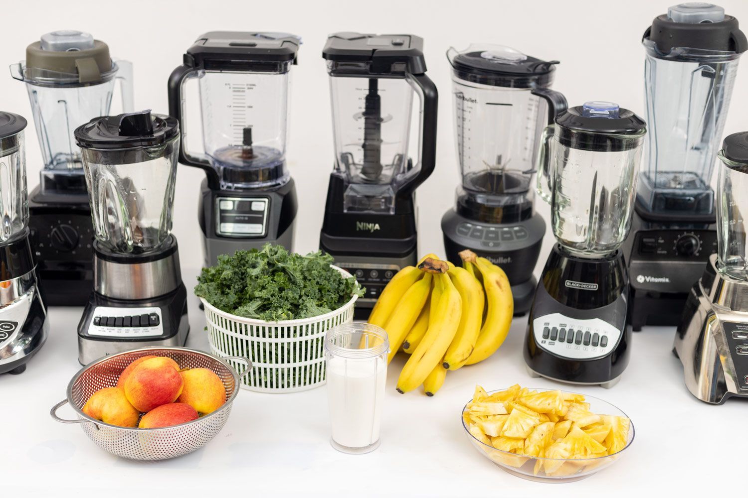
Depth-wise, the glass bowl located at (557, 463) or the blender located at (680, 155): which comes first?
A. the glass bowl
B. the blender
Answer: A. the glass bowl
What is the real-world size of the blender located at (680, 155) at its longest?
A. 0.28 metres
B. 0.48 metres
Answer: B. 0.48 metres
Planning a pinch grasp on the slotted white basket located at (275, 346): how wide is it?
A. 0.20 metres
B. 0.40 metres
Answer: A. 0.20 metres
